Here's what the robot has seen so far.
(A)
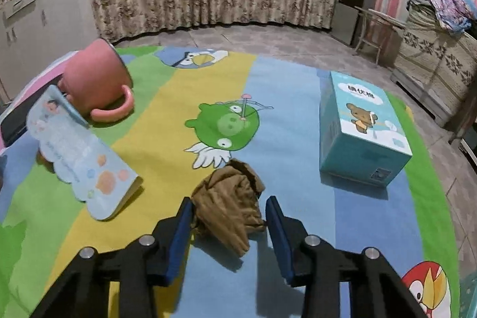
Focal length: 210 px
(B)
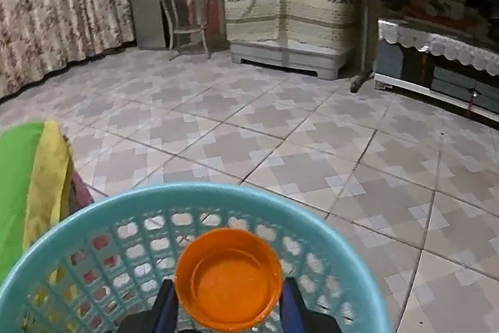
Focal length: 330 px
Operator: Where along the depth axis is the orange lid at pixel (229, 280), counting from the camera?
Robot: 12.1 centimeters
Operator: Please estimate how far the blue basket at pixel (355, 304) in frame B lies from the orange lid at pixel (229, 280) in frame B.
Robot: 10.5 centimeters
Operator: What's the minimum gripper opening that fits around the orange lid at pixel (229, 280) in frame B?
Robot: 3.9 centimeters
